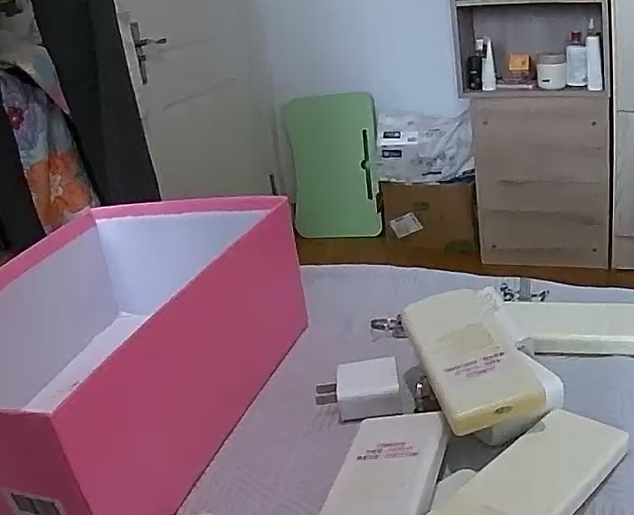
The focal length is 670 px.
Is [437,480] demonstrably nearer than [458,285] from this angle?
Yes

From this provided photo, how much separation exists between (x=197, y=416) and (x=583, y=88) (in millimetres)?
1983

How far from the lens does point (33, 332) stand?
534mm

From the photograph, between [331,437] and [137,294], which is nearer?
[331,437]

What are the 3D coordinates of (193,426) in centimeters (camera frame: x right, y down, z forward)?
(-7.7, 9.9, 39.8)

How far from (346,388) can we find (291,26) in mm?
2422

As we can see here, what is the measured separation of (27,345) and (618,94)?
1915 mm

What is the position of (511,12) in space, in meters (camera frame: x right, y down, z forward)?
(0.626, -0.865, 2.164)

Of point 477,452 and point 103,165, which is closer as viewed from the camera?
point 477,452

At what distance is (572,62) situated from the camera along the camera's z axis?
2.037m

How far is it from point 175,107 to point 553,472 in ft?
6.812

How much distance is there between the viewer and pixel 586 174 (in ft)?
6.852

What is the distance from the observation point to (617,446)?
0.336 m

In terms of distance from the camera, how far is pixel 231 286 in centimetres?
44.8

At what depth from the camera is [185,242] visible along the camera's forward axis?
0.593 m

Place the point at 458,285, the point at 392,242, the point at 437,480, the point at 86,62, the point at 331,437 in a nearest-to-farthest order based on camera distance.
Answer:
the point at 437,480, the point at 331,437, the point at 458,285, the point at 86,62, the point at 392,242

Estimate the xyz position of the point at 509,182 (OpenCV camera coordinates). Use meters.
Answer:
(0.640, -0.266, 2.222)

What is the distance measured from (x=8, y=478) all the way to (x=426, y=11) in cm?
235.2

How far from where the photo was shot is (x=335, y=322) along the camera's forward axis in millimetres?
559

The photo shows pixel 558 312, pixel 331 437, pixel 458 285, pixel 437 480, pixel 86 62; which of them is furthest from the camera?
pixel 86 62

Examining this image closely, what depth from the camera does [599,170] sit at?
2.063m

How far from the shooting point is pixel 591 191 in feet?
6.889

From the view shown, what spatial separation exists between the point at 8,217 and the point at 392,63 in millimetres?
1730
